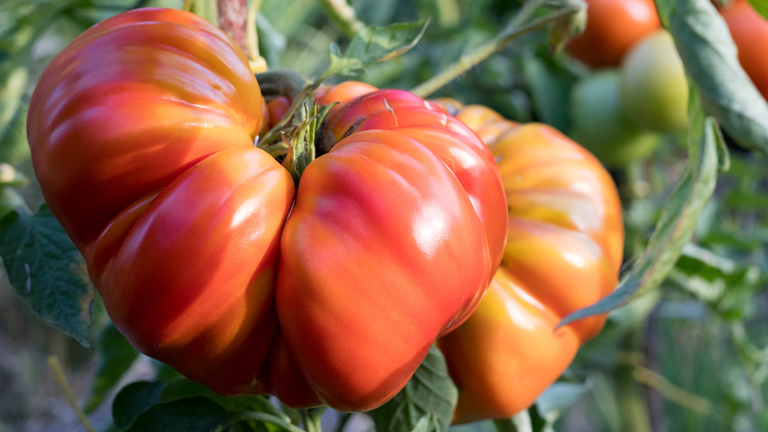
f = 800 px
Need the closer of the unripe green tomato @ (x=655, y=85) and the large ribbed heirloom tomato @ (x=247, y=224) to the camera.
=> the large ribbed heirloom tomato
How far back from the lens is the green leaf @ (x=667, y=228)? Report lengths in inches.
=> 8.9 in
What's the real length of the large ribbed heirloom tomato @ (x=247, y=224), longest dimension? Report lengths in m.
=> 0.120 m
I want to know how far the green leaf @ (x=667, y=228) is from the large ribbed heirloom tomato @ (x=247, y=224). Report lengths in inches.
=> 4.7 in
